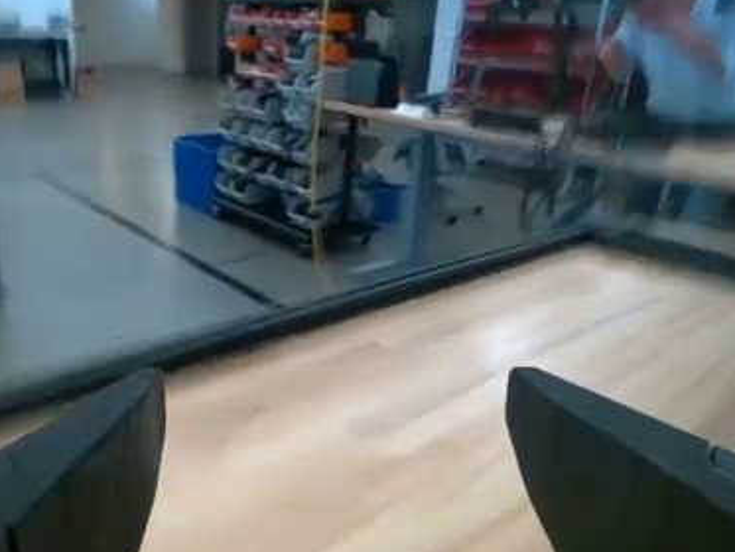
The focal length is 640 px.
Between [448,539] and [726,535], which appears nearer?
[726,535]

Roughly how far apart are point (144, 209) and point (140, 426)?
13.217ft

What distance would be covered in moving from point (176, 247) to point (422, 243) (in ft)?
4.229

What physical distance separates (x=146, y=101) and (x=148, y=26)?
21.79 inches

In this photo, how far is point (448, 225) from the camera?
409.7 centimetres

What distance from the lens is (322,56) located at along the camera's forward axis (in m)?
2.934

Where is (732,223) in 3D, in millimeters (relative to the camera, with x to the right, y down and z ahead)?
(1141, -163, 2171)

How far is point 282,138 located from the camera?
10.857ft

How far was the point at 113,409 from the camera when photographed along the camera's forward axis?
0.083 metres

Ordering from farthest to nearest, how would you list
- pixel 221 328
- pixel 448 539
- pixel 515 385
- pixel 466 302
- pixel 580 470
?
pixel 466 302 > pixel 221 328 > pixel 448 539 > pixel 515 385 > pixel 580 470

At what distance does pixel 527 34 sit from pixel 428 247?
1.188 meters

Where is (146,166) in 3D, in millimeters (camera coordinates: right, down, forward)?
(-1698, -842, 4757)

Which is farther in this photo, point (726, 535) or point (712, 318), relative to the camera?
point (712, 318)

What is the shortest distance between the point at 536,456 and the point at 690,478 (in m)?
0.030

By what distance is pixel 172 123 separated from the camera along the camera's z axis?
4.896 m

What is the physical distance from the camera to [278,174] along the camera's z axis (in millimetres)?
3382

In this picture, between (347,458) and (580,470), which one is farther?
(347,458)

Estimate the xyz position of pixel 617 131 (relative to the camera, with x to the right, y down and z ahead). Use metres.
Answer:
(0.834, -0.487, 2.283)

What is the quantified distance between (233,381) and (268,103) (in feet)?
10.227

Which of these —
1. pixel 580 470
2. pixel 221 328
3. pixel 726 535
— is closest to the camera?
pixel 726 535

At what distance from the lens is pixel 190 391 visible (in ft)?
1.355

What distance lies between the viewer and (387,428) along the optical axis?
401mm

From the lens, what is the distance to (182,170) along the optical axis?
4.011 meters
